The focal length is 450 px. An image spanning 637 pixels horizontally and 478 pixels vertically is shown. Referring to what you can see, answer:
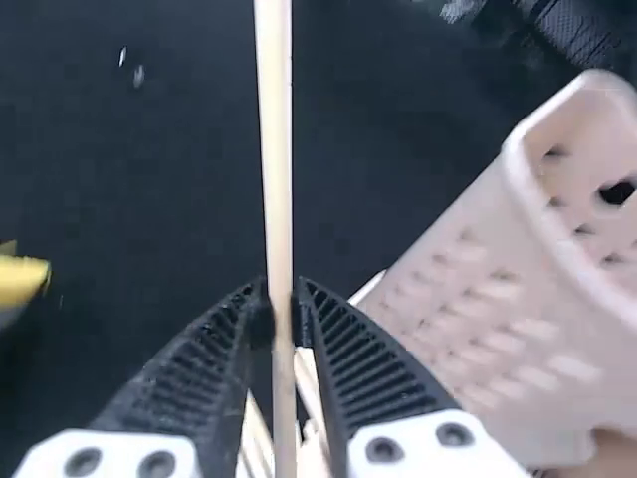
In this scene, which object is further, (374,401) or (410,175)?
(410,175)

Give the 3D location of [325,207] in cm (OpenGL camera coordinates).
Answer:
(0.9, 1.7, -30.3)

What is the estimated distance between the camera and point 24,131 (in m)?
0.269

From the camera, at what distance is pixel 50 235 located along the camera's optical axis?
0.807 feet

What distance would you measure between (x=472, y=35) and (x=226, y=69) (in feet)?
0.870

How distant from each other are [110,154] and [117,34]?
108mm

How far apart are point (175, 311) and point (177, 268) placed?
0.025 m

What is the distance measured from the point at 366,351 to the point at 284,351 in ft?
0.122

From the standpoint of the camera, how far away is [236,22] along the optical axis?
368 mm

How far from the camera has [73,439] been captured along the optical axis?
0.075 metres

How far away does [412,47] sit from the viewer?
0.418 metres

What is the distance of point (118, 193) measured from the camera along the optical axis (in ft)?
0.881

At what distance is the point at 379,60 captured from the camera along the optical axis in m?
0.392

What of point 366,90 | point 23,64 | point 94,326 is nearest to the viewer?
point 94,326

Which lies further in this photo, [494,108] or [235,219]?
[494,108]

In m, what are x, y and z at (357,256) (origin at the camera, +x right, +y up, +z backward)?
(0.029, -0.016, -0.293)

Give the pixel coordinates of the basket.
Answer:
(537,300)

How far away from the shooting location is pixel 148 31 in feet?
1.105
